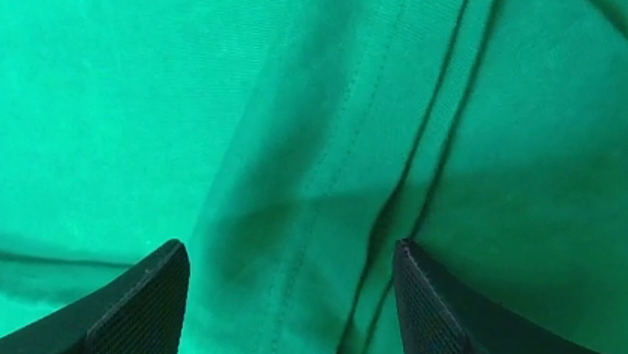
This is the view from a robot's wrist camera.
Q: I need the distance between the fingertips and the green shirt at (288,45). Give it in cm. Answer in a sentence.
A: The green shirt is 5.6 centimeters away.
